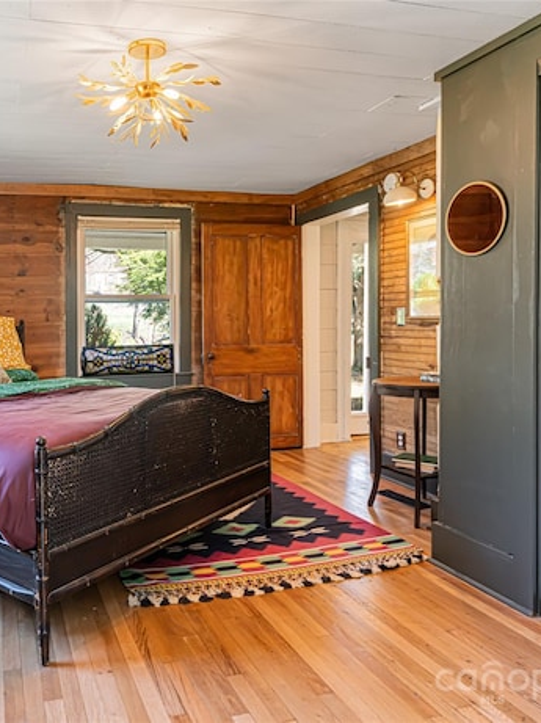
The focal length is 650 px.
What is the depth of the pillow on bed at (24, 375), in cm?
477.0
